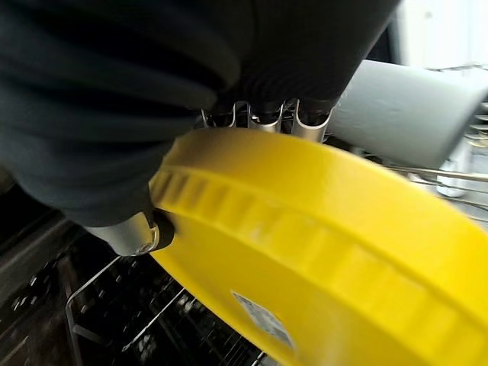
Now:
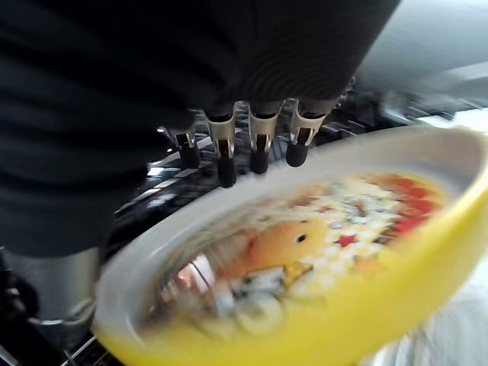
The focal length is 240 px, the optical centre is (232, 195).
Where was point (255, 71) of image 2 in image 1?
on the gripper
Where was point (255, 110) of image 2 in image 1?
on the gripper
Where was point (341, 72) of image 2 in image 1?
on the gripper
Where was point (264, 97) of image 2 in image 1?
on the gripper
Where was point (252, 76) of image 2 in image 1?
on the gripper
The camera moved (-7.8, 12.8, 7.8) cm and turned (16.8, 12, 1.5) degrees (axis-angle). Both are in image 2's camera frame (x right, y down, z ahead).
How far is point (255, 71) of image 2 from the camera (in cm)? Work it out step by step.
Match in image 1: it moves with the camera, so can't triangulate
Depth by eye ≈ 6.9 cm
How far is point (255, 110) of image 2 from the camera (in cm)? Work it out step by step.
Match in image 1: it moves with the camera, so can't triangulate
Depth by eye ≈ 12.1 cm
